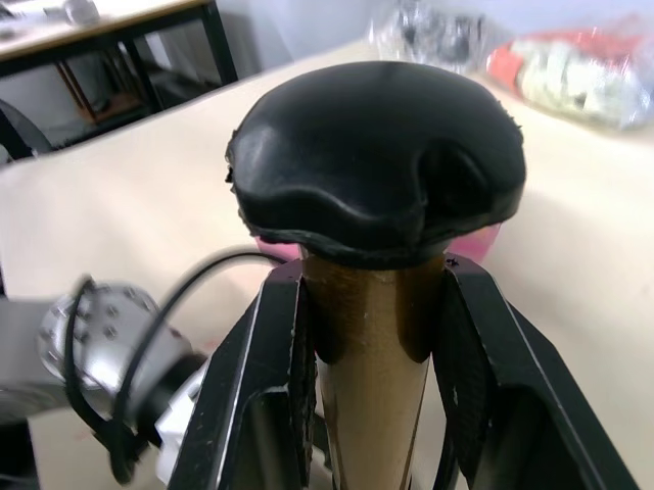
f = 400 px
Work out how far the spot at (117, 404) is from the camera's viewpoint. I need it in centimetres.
Around 17.1 cm.
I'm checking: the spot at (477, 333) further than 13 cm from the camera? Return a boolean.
false
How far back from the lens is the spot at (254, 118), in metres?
Approximately 0.066 m.
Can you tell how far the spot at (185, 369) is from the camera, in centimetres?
The depth is 19.8 cm.
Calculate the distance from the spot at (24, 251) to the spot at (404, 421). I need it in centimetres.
roughly 46.9 cm
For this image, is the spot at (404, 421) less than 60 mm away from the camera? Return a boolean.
false
